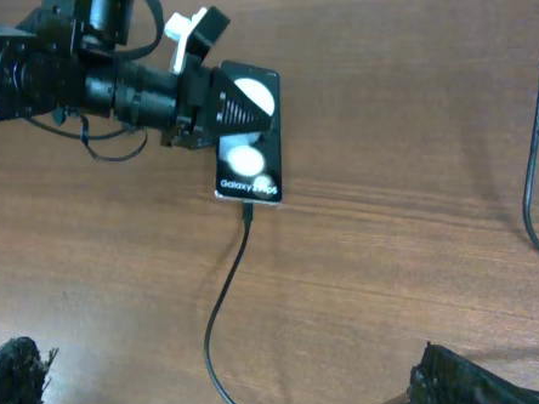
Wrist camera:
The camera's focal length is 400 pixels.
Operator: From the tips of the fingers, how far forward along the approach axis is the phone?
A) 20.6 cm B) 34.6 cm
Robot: B) 34.6 cm
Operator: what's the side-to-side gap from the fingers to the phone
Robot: 1.5 cm to the right
